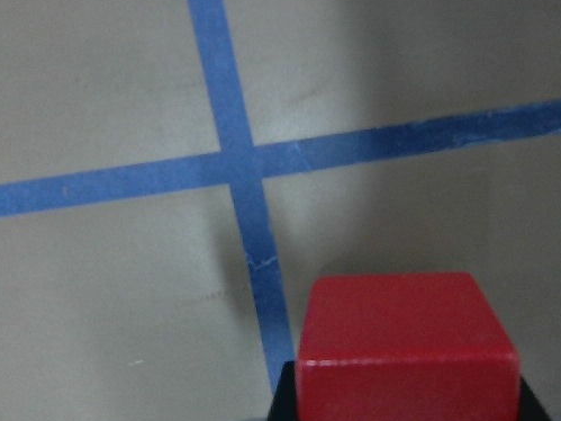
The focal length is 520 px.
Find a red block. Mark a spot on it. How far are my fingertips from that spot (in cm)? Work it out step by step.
Where the fingertips would meet: at (396, 388), depth ≈ 16.0 cm
Red block: at (409, 379), depth ≈ 11.7 cm
Forward = object depth − fingertip depth = 11.7 − 16.0 = -4.3 cm
Right of the fingertips ≈ 0.0 cm
Down from the fingertips ≈ -1.7 cm
Straight-line distance = √(forward² + right² + down²) = √((-4.3)² + 0.0² + (-1.7)²) = 4.6 cm
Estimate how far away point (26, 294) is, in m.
0.167
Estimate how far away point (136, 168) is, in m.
0.158
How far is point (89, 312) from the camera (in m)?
0.169
